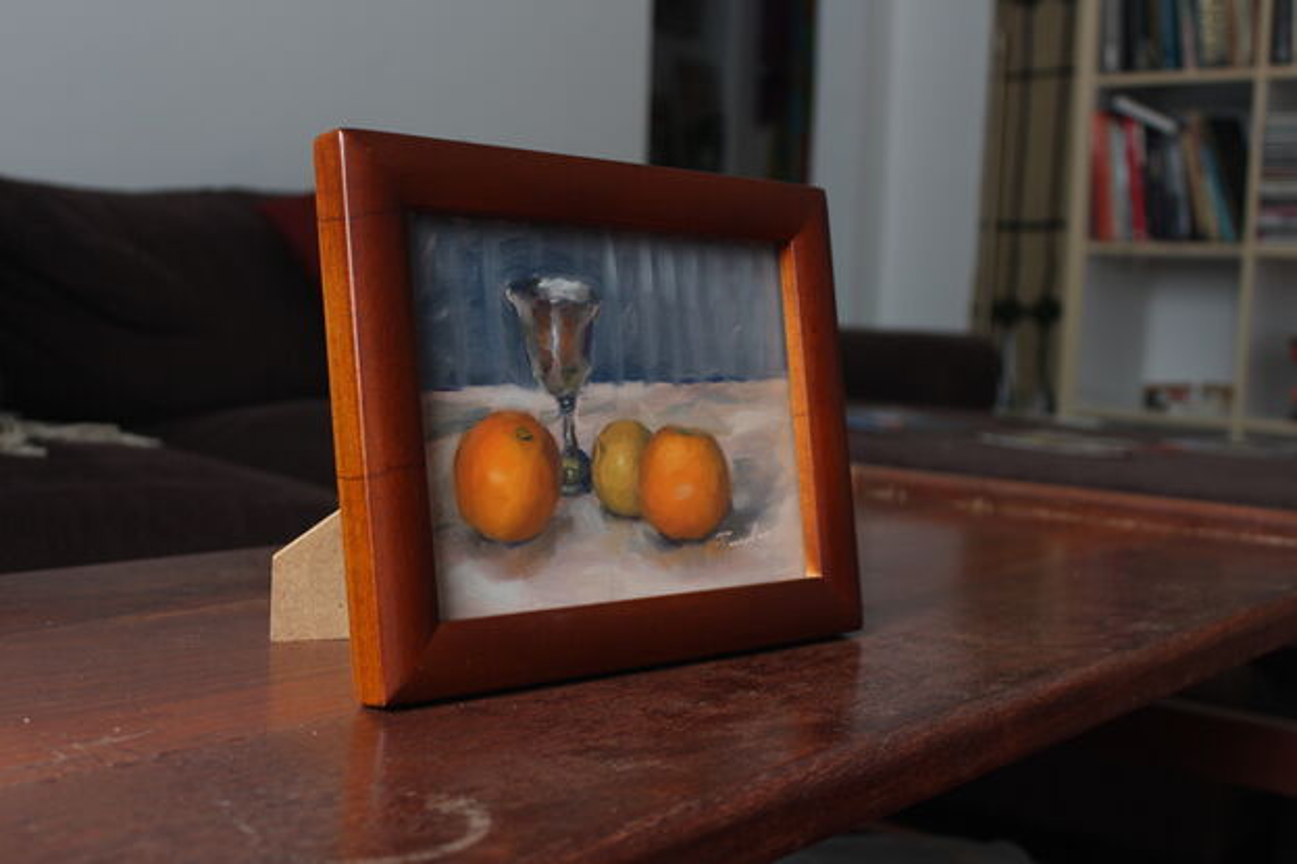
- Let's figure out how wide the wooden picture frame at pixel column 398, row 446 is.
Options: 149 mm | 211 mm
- 211 mm
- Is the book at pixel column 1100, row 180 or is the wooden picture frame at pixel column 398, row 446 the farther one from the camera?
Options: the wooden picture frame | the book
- the book
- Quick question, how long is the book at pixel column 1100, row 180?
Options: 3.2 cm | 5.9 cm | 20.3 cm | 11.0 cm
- 20.3 cm
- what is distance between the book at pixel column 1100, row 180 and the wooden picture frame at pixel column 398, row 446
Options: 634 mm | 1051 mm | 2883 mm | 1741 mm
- 2883 mm
